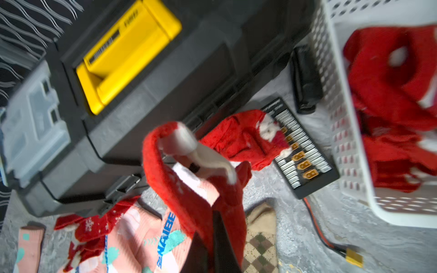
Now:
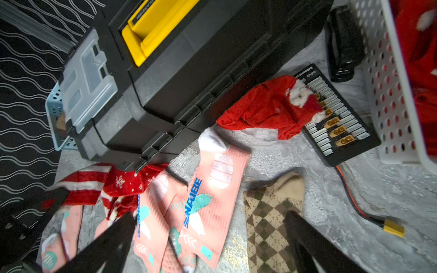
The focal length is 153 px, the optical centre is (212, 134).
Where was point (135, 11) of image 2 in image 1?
[92, 48]
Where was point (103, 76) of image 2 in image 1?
[54, 121]
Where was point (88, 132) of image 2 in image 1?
[33, 188]
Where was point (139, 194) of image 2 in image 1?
[107, 235]
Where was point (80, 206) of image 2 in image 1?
[37, 246]
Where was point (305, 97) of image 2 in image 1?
[273, 132]
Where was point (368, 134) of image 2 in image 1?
[329, 168]
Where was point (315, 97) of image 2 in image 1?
[282, 132]
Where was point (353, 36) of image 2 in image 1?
[313, 76]
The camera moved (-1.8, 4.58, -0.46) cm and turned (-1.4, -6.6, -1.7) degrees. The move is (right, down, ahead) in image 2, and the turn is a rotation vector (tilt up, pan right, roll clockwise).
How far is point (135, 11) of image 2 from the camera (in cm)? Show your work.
In image 1: (92, 48)
Lens distortion: small, but non-square pixels can throw off triangulation
Depth ~ 19.6 cm
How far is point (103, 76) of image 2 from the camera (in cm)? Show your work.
In image 1: (54, 121)
Lens distortion: small, but non-square pixels can throw off triangulation
Depth ~ 19.8 cm
